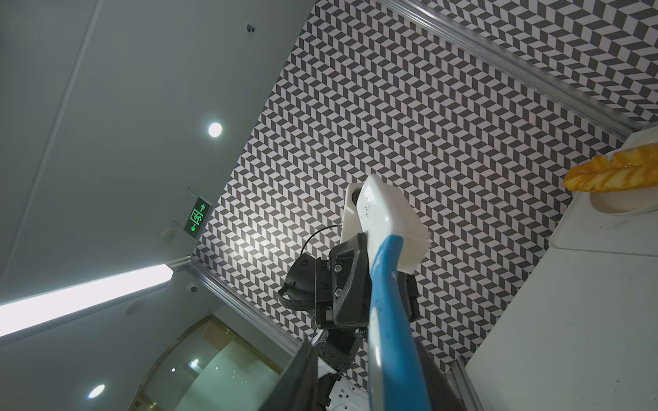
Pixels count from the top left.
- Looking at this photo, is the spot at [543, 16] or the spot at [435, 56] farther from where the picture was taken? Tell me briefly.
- the spot at [435, 56]
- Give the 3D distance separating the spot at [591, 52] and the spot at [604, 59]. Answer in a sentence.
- I get 1.1 inches.
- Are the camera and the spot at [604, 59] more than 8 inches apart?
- Yes.
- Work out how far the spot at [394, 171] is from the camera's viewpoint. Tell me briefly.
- 26.1 inches, roughly.
